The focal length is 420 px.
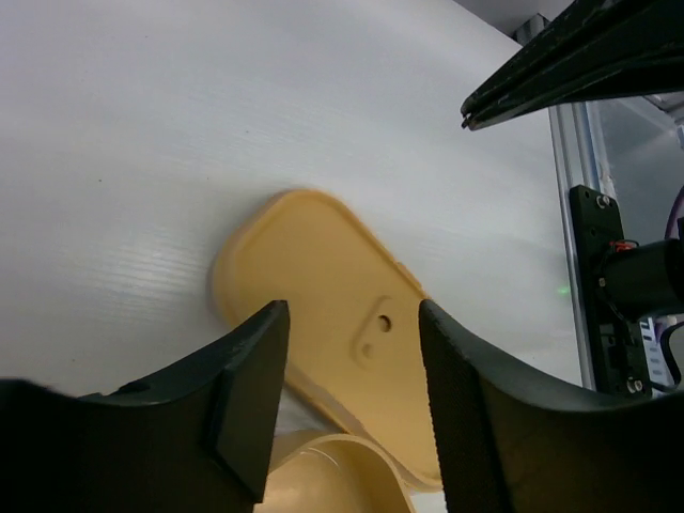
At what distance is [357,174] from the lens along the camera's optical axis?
26.9cm

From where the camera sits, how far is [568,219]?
0.39 m

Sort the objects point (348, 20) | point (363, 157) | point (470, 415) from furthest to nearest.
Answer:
point (348, 20)
point (363, 157)
point (470, 415)

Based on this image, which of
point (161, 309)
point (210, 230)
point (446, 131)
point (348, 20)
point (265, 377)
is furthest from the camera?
point (446, 131)

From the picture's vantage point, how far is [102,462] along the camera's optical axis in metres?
0.05

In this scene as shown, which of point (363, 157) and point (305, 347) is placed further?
point (363, 157)

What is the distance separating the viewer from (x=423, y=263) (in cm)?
28.0

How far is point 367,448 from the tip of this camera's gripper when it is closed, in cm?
7.5

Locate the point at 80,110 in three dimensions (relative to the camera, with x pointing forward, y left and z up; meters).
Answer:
(0.192, 0.124, 0.068)

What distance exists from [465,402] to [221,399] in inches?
1.77

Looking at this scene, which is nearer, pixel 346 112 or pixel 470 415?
pixel 470 415

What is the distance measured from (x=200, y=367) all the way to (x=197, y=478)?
0.03m

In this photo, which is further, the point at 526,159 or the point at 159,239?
the point at 526,159

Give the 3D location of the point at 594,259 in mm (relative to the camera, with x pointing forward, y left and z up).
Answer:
(377, -225, -2)

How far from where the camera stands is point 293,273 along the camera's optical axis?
22.0 cm

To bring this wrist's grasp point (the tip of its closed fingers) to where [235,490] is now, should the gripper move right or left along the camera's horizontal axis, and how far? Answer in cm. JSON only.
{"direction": "left", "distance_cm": 2.3}

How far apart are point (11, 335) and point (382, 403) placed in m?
0.17

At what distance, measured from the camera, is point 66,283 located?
0.17 meters

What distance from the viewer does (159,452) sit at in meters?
0.06

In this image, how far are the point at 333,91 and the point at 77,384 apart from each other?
220 mm

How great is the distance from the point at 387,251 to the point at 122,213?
0.472 ft

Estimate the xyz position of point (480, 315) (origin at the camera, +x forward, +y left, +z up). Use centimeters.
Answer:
(29.6, -9.4, -4.2)

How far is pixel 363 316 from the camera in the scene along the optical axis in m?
0.23

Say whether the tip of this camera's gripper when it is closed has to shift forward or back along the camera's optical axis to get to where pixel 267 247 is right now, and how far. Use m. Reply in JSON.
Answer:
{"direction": "forward", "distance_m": 0.067}

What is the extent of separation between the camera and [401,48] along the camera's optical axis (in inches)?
12.87

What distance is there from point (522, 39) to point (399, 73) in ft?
0.80

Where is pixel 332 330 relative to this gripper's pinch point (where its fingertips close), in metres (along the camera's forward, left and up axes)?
(0.074, 0.009, -0.020)
